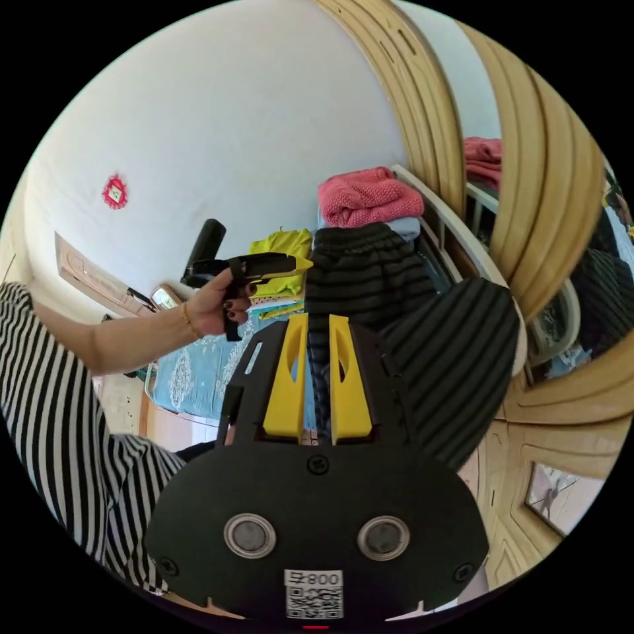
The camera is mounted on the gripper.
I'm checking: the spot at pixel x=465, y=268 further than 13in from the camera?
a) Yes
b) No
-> a
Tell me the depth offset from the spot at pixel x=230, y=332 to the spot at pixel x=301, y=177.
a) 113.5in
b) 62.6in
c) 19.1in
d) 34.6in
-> c
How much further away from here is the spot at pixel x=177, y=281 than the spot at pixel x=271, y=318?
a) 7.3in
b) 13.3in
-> b
